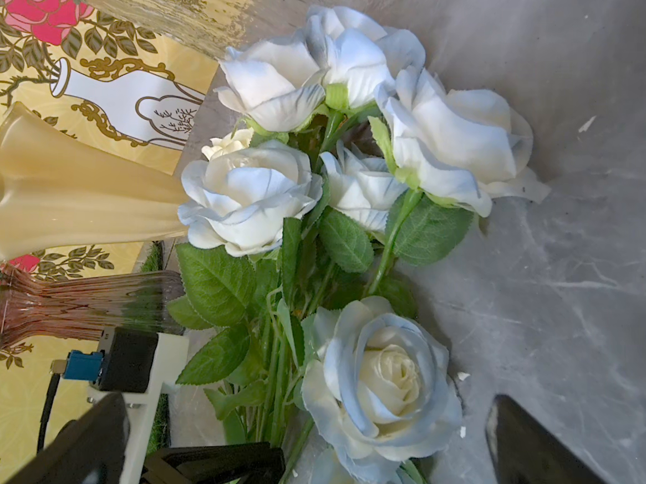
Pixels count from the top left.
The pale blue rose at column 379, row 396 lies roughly 10.5 cm from the fingertips.
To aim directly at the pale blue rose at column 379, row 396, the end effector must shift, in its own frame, down.
